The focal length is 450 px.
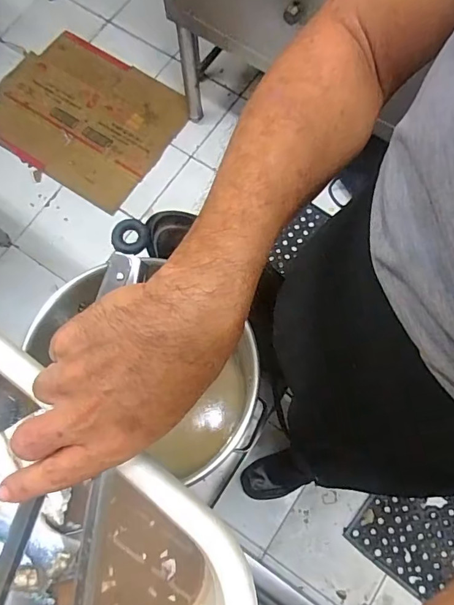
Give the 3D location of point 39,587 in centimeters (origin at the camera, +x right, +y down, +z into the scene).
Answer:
(-16.3, 25.0, 36.9)

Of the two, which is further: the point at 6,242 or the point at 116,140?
the point at 116,140

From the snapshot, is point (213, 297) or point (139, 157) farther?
point (139, 157)

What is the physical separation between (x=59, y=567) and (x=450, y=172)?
0.416 m

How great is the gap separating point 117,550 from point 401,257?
348 mm

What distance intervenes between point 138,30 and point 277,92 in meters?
1.668

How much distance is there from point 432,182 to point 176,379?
0.177m

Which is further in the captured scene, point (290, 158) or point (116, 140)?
point (116, 140)

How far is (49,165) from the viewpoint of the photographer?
5.047ft

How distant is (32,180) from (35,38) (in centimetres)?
55.5

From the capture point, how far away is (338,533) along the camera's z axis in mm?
1179

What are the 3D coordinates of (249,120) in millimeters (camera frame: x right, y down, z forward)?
(14, -114, 294)

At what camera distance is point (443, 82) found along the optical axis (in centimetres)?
25.2

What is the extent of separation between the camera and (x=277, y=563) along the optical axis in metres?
1.149

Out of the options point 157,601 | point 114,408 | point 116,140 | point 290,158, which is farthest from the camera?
point 116,140

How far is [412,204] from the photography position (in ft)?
0.916

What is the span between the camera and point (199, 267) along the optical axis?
24.6 cm

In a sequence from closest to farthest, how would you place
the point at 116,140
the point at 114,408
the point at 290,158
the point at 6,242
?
the point at 114,408 < the point at 290,158 < the point at 6,242 < the point at 116,140

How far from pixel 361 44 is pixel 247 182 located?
0.129 m

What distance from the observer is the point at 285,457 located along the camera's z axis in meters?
1.206

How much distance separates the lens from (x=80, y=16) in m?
1.704

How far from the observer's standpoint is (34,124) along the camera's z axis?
1576 mm

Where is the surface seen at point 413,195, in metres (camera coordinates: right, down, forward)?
(0.115, -0.064, 0.279)
